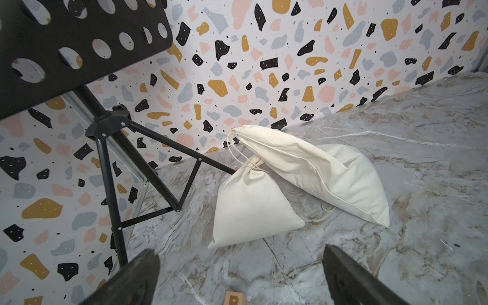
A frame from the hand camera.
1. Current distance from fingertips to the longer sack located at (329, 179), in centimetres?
23.8 cm.
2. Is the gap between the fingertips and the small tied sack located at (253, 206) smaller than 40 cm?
Yes.
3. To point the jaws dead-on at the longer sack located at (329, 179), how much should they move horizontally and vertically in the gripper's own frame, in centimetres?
Right: 14.7 cm; down: 6.9 cm.
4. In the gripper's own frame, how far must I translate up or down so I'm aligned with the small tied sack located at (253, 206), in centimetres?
Down: 11.4 cm.
